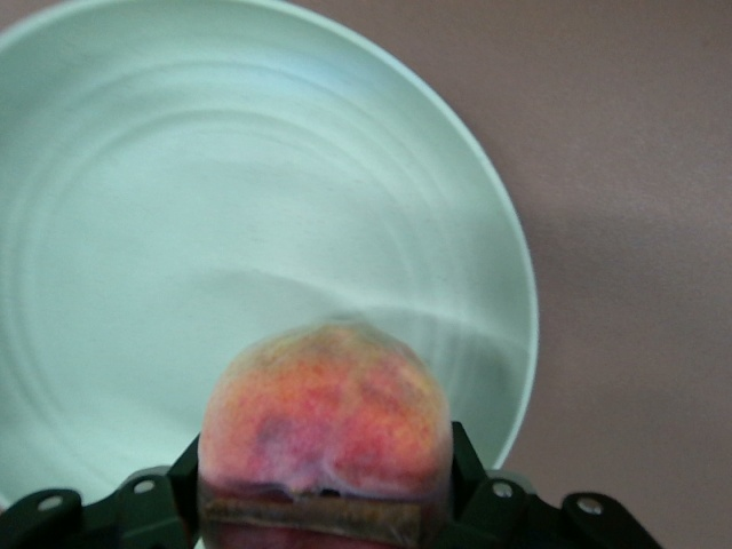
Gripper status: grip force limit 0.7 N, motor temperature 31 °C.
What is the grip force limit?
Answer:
0.7 N
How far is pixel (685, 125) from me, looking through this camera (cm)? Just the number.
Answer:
15.3
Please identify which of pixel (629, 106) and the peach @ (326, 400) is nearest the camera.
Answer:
peach @ (326, 400)
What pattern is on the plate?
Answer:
Faint concentric rings.
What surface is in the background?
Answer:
It is a plain, brownish surface.
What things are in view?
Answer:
A plate, a peach-like fruit and black gripper jaws.
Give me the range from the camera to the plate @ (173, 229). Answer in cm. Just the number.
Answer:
16.7
